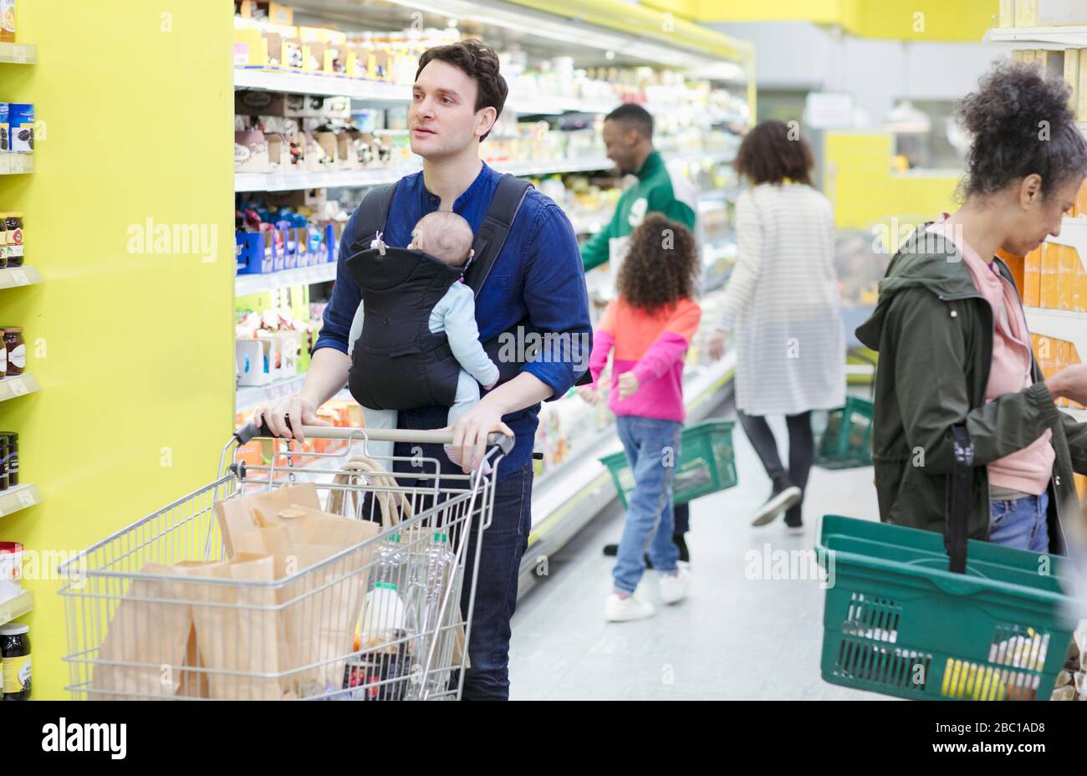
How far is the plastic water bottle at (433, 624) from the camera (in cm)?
229.1
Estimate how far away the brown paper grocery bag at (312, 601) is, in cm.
205.1
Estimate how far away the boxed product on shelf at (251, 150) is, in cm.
401.6
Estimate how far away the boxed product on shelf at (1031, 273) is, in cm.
364.3
